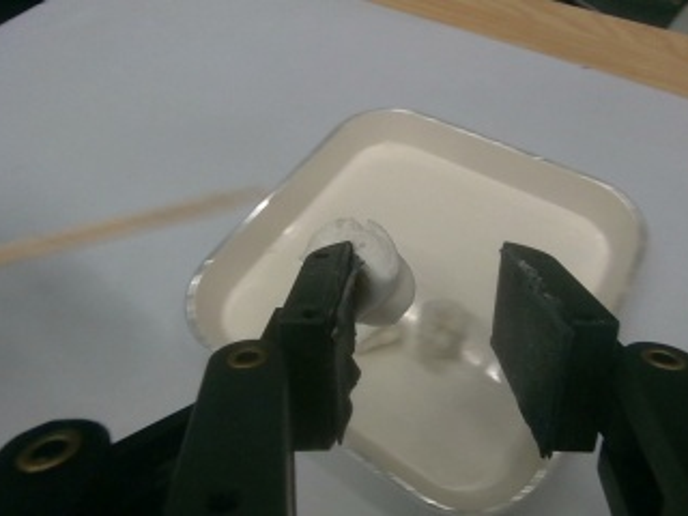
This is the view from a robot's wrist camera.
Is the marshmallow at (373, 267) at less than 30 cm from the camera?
yes

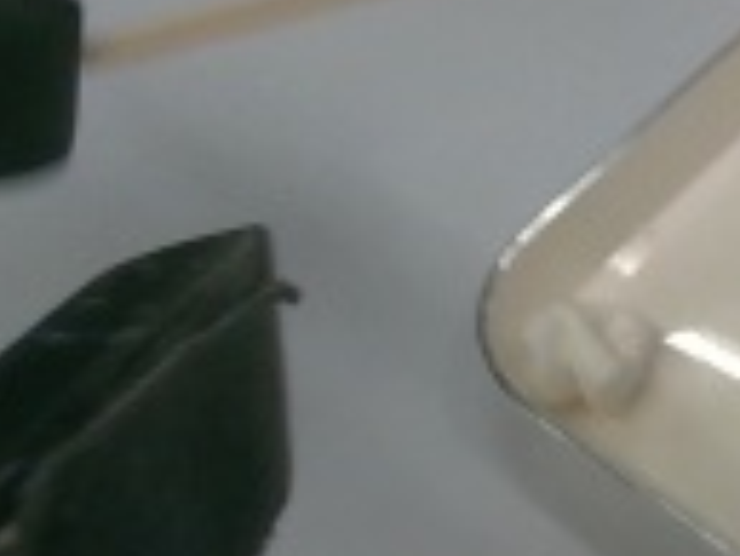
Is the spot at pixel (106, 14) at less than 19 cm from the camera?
no

